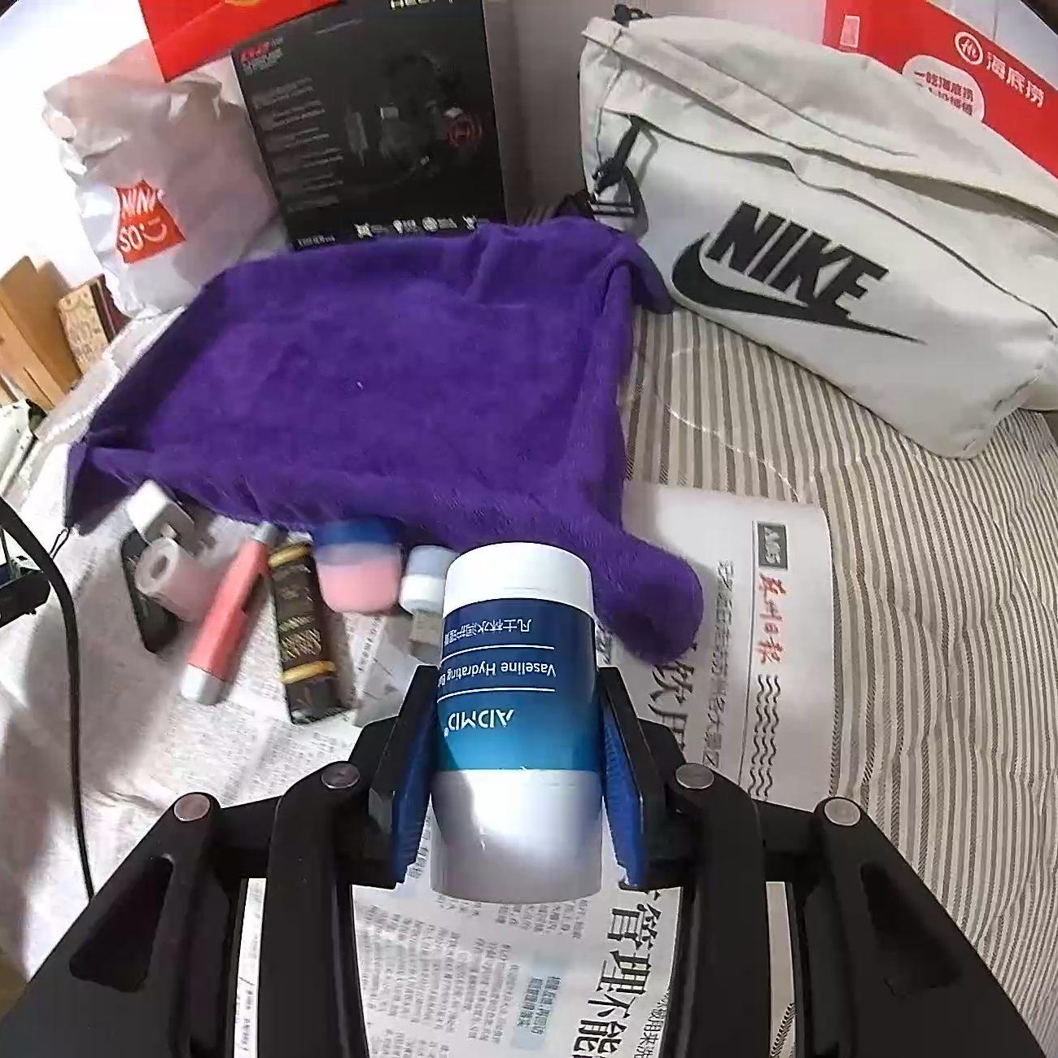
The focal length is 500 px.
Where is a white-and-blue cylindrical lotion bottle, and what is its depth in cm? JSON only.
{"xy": [518, 769], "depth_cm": 8.7}
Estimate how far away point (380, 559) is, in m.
0.181
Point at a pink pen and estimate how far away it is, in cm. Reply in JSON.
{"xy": [211, 662], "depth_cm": 17.7}
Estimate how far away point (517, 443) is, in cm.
22.6
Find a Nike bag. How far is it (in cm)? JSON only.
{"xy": [802, 196], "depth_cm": 16.8}
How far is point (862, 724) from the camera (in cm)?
15.1
